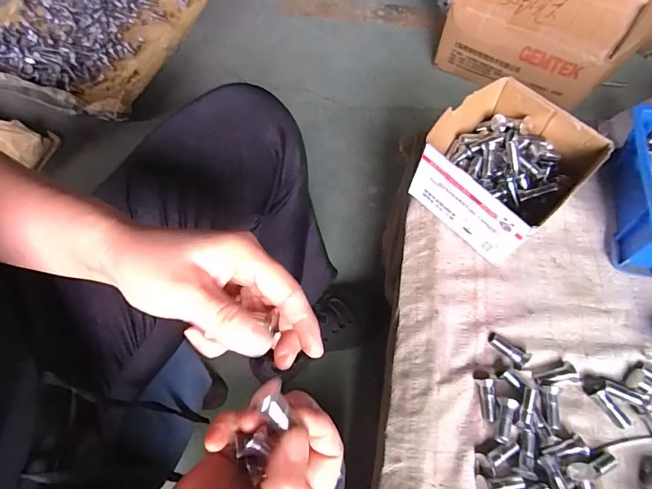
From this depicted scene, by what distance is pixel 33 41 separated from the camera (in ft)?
3.395

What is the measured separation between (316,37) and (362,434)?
97.2 cm

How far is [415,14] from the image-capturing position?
1.166 meters

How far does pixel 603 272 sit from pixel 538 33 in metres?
0.651

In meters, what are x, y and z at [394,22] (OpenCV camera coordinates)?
(0.194, -0.626, 1.152)

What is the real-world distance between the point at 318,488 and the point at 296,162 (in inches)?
11.91

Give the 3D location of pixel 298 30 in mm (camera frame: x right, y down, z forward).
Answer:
(-74, -579, 1105)

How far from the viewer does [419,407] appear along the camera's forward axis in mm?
362

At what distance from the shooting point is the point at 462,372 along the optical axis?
378 mm

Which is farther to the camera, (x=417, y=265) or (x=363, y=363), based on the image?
(x=363, y=363)

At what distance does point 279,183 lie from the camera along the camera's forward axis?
41.9 cm

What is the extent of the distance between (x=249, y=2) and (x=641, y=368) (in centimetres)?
122.4

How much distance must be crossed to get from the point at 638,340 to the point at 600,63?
0.693 m

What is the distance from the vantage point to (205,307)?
0.701ft

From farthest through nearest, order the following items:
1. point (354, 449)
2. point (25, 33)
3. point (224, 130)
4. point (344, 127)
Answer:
point (25, 33) > point (344, 127) > point (354, 449) > point (224, 130)

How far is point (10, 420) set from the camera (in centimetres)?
27.5

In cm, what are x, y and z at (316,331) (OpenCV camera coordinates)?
(-0.6, 5.1, 23.8)

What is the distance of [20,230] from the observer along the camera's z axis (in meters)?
0.247

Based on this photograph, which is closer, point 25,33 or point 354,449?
point 354,449

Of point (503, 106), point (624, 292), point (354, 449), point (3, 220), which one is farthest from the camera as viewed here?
point (354, 449)

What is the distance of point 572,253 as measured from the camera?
0.443 metres

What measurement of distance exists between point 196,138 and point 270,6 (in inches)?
38.05

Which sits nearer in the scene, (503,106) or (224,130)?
(224,130)
